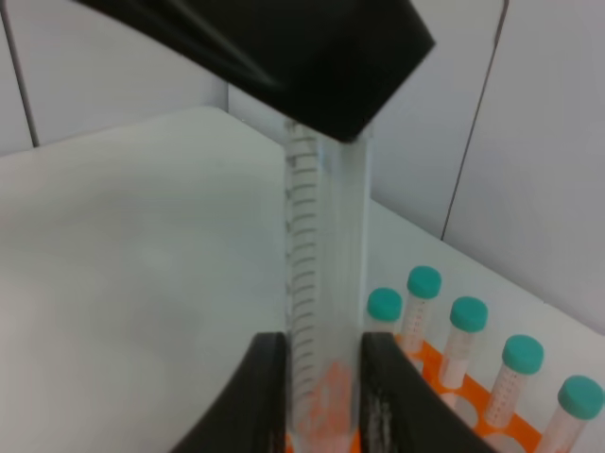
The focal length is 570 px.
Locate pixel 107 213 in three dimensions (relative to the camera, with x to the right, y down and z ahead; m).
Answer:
(-0.194, -0.014, 0.573)

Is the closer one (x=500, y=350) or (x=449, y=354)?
(x=449, y=354)

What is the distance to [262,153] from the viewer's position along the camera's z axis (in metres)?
0.703

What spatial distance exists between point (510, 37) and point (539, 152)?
0.096m

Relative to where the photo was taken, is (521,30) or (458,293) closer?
(521,30)

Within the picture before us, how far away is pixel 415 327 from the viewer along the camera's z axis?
0.381m

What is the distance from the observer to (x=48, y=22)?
0.596 metres

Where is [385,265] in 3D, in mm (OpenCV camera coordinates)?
(77, 36, 547)

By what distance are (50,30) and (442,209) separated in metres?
0.444

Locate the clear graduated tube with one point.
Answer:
(321, 282)

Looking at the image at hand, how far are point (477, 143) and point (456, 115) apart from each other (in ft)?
0.109

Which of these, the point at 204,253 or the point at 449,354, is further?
the point at 204,253

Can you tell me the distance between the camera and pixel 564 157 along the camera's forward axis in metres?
0.467

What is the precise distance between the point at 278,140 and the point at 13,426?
1.521ft

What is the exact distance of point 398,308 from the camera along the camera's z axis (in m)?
0.359

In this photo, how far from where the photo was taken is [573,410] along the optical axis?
288 mm

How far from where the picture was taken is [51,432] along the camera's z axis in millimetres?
376

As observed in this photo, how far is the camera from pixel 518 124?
48.8cm
